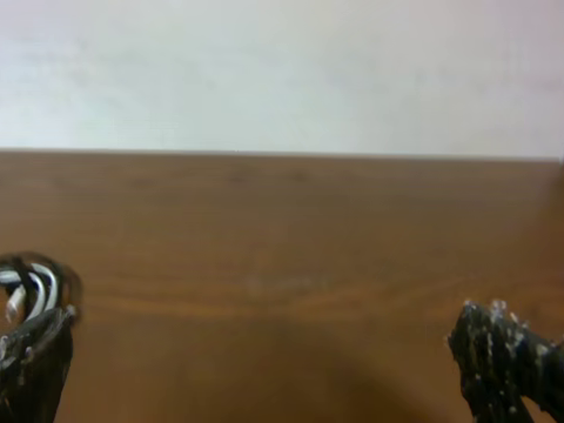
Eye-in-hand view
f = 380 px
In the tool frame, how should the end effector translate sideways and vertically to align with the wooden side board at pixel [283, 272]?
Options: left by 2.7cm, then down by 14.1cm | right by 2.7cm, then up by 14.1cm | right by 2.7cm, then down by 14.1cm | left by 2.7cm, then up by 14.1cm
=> right by 2.7cm, then down by 14.1cm
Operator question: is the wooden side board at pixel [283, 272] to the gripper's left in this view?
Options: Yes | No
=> No
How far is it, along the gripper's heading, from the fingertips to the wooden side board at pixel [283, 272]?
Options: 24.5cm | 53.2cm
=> 24.5cm
